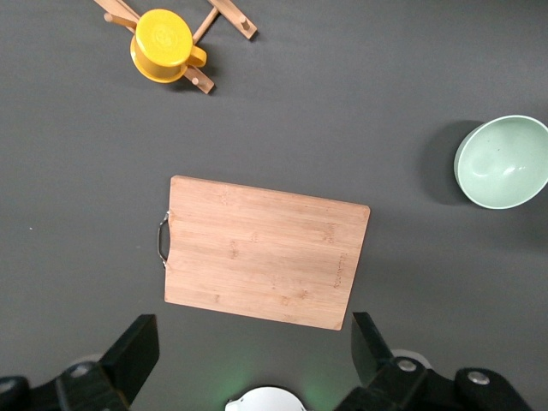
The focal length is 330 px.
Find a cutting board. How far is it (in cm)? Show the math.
Pixel: (265, 252)
Edge pixels: (169, 238), (355, 269)
Size in the image = sqrt((355 - 169)^2 + (269 - 238)^2) = 189 px
Physical size ≈ 32.5 cm
Distance = focal length * physical size / size in the image = 330 * 32.5 / 189 = 56.7 cm
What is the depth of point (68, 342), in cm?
66.4
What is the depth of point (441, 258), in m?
0.571
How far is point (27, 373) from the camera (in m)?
0.692
